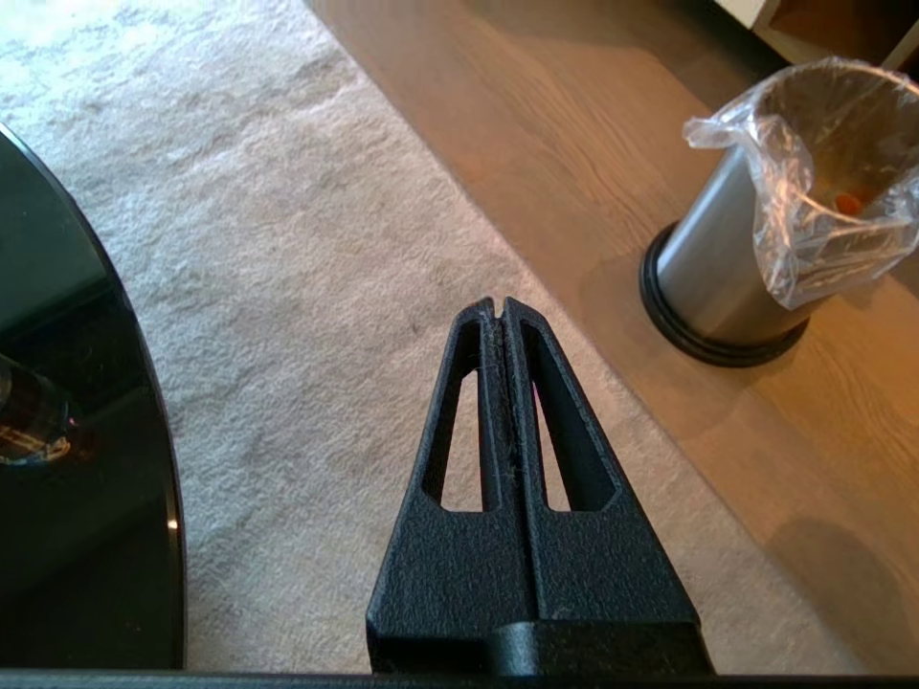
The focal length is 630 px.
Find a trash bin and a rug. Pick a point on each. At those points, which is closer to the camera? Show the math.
Trash bin: at (846, 173), depth ≈ 69.1 cm
Rug: at (305, 250), depth ≈ 88.0 cm
Comparison: 69.1 < 88.0
Answer: trash bin
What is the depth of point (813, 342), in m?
0.842
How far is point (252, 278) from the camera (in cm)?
85.9
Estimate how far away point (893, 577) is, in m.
0.725
